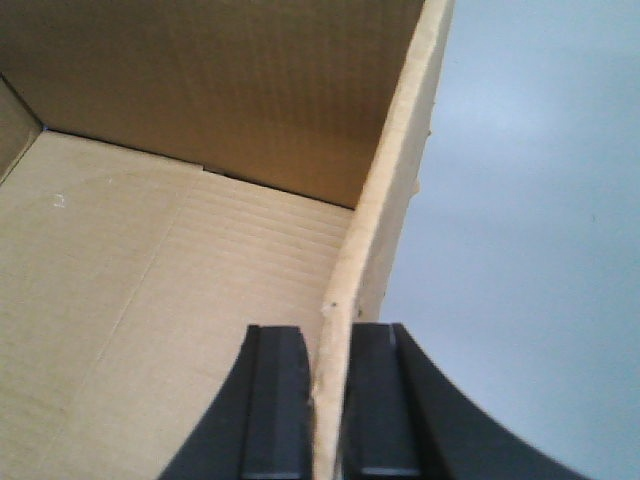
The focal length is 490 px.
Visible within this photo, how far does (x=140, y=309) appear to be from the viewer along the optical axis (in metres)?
0.299

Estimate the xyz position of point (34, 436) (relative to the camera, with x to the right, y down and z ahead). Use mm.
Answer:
(-151, 114, 267)

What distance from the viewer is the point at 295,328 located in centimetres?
9.7

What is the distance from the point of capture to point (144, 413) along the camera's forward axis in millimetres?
270

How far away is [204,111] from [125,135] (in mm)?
86

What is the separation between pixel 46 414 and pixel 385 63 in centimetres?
25.4

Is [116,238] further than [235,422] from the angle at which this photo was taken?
Yes

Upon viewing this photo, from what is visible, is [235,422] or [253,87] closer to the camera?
[235,422]

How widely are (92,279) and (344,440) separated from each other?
0.275 metres

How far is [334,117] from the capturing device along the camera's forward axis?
0.843ft

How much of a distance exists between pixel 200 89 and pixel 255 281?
4.56 inches

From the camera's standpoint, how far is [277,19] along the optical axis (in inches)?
8.41

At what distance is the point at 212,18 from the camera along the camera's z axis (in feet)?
0.737

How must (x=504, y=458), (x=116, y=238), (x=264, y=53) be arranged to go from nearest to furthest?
(x=504, y=458)
(x=264, y=53)
(x=116, y=238)

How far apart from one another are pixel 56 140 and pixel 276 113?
7.68 inches

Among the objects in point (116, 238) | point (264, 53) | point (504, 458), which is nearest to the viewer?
point (504, 458)

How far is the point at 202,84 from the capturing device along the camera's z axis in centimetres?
26.9

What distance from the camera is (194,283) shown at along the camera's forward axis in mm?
305

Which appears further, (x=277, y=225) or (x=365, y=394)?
(x=277, y=225)

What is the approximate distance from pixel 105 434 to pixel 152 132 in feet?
0.608

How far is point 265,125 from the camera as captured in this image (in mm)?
284

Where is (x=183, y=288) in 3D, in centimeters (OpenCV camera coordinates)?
(-8.2, 4.0, 30.4)

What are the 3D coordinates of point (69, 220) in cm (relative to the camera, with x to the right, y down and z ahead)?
(-16.6, -0.2, 33.3)
